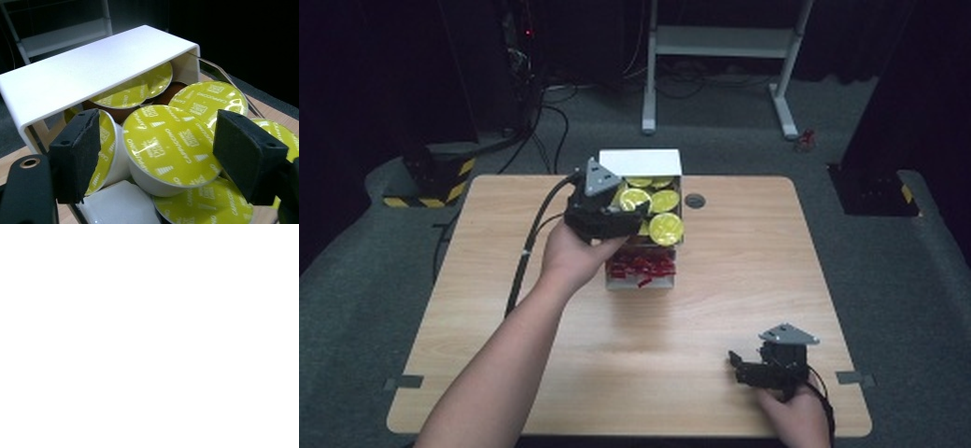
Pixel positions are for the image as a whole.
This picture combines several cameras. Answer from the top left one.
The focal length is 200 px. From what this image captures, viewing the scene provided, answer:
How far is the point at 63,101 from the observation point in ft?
0.362

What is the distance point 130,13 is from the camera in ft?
6.345

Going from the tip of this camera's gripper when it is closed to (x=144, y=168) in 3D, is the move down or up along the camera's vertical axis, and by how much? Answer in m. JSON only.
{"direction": "down", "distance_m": 0.018}

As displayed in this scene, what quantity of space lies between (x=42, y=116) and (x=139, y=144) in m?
0.052

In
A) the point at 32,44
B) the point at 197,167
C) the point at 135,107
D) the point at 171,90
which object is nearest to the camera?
the point at 197,167

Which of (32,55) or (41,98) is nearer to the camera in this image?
(41,98)

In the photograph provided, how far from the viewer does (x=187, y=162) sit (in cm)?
9.8

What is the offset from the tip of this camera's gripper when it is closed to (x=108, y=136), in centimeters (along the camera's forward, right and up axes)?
(0.3, -2.6, -0.7)

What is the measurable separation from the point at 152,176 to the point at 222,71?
9.7 centimetres

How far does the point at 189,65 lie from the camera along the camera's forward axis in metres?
0.173

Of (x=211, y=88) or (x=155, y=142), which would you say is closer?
(x=155, y=142)

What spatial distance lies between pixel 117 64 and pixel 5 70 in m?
1.501

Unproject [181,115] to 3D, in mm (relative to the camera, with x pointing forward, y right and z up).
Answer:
(106, 16, -2)

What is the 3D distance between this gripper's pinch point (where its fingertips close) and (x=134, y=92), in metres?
0.038

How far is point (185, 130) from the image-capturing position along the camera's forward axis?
0.097 m

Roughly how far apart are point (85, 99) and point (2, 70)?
5.007ft

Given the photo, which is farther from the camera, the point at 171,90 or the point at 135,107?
the point at 171,90

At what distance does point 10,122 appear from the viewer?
1.328 m

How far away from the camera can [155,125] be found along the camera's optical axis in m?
0.097

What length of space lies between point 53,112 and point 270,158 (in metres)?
0.098

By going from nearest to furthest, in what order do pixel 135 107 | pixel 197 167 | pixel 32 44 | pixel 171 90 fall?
1. pixel 197 167
2. pixel 135 107
3. pixel 171 90
4. pixel 32 44

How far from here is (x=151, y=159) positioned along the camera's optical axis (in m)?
0.097

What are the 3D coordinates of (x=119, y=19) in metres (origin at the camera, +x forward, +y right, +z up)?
(1.915, -0.291, 0.887)

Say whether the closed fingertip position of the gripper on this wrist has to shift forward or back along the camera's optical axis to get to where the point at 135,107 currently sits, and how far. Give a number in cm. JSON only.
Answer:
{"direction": "forward", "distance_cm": 2.2}

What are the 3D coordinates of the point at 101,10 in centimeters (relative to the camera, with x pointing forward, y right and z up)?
(172.4, -41.7, 87.7)

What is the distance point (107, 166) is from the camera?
111 millimetres
